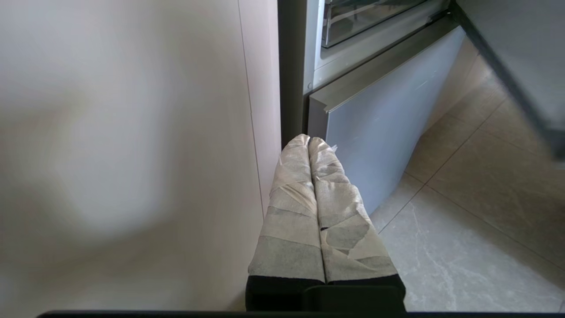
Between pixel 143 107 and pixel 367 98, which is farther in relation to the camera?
pixel 367 98

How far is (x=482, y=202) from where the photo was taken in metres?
1.312

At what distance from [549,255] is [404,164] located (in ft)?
2.217

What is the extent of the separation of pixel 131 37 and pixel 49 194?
0.663 feet

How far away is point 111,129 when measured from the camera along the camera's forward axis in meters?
0.337

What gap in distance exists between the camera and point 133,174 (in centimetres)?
39.4

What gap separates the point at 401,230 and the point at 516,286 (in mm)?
433

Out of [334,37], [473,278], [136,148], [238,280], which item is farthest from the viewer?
[473,278]

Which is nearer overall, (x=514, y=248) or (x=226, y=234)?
(x=226, y=234)

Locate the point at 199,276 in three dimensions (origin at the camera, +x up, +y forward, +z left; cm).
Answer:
(-27.7, 68.8, 19.5)

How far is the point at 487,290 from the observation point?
1.052m

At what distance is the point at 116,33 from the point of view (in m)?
0.286

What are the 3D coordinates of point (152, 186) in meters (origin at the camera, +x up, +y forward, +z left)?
(-0.038, 0.430, 0.191)

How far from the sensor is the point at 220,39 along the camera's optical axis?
1.211ft

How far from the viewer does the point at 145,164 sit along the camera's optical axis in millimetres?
398

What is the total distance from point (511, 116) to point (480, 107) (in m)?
0.168

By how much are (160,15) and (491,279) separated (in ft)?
4.408

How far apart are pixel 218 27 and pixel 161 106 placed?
121mm

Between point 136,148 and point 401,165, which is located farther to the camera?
point 401,165

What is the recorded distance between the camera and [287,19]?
44.5 centimetres

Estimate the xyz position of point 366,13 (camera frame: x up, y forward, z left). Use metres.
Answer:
(0.300, 0.591, -0.173)

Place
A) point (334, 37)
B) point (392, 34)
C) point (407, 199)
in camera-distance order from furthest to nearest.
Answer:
point (407, 199) → point (392, 34) → point (334, 37)

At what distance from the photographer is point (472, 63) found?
1.387 meters
